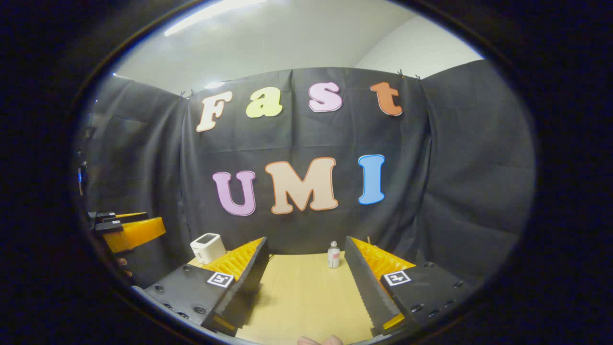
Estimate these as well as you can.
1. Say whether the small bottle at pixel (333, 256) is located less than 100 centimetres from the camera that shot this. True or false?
true
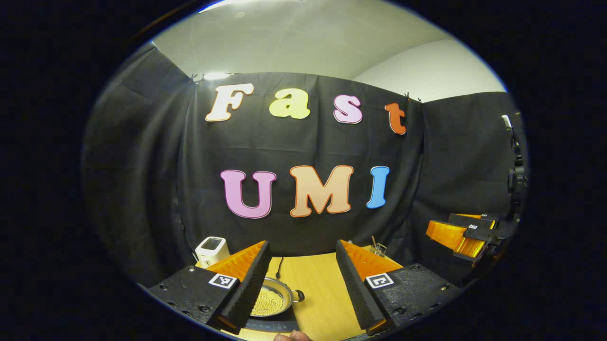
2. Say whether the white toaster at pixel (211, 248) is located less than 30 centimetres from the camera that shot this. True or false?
false
